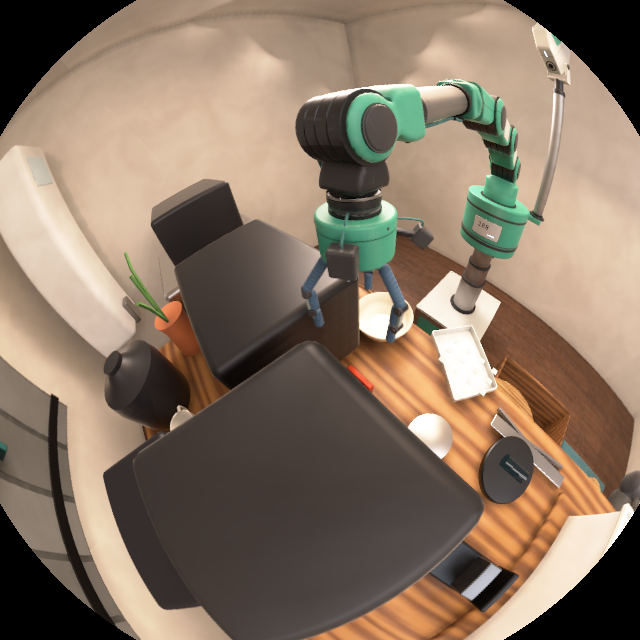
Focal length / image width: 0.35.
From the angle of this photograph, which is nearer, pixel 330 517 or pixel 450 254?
pixel 330 517

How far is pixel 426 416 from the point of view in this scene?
45.0cm

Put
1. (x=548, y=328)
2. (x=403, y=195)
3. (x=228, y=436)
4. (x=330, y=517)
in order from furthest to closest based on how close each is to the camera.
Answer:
(x=403, y=195) → (x=548, y=328) → (x=228, y=436) → (x=330, y=517)

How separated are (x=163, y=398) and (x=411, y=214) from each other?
8.664ft

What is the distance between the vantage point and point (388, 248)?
238 mm

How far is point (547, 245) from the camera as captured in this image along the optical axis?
1.07 meters

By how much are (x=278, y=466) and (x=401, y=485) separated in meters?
0.10

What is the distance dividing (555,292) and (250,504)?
2.45 metres

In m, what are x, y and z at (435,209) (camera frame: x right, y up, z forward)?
(1.188, 1.137, 1.879)

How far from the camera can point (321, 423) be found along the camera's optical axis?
18.1 cm

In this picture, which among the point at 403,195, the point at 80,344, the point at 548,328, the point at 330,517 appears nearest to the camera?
the point at 330,517

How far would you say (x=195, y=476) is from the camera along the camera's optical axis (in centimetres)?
15.2

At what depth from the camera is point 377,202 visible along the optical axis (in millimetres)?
209

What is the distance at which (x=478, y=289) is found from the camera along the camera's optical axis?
110.1 cm

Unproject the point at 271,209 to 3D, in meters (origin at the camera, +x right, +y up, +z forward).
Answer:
(-0.462, 1.053, 1.907)

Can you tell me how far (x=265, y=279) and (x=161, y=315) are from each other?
1.219 ft

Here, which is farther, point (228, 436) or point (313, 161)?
point (313, 161)

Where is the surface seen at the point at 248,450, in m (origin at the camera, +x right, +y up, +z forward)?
(-0.065, -0.118, 0.170)

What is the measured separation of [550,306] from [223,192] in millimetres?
2660

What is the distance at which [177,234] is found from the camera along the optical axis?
2.463 ft

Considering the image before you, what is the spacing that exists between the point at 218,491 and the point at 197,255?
2.089 ft

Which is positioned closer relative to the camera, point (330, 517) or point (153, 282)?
point (330, 517)

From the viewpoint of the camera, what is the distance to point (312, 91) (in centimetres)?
128.5
